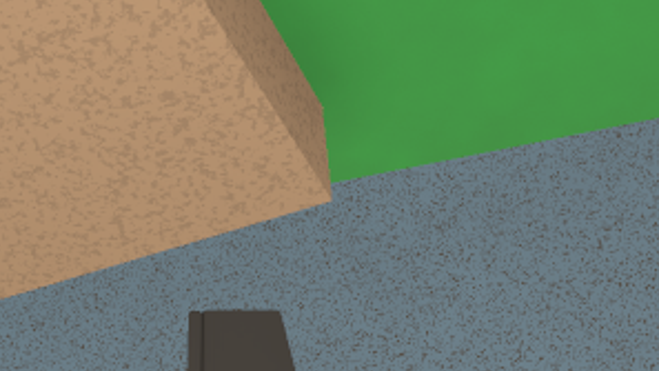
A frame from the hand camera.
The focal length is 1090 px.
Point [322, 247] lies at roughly 0.77 m from the camera.
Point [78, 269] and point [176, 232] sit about 0.05 m from each other.
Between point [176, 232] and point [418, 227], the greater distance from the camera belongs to point [418, 227].
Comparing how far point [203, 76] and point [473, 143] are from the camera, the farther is point [473, 143].
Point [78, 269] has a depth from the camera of 0.42 m.
